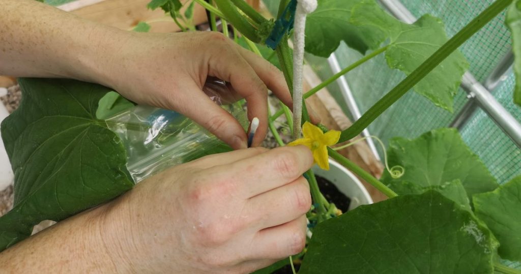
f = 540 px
Which is the closer of the two, the metal pipe seen at <350, 100> or the white plastic pot seen at <345, 183>?
Answer: white plastic pot
Which is the closer of the two, the green leaf seen at <438, 162> or the wooden plank seen at <342, 123>?
Answer: green leaf
depth of the clear plastic bag
(in m)
Answer: 0.51
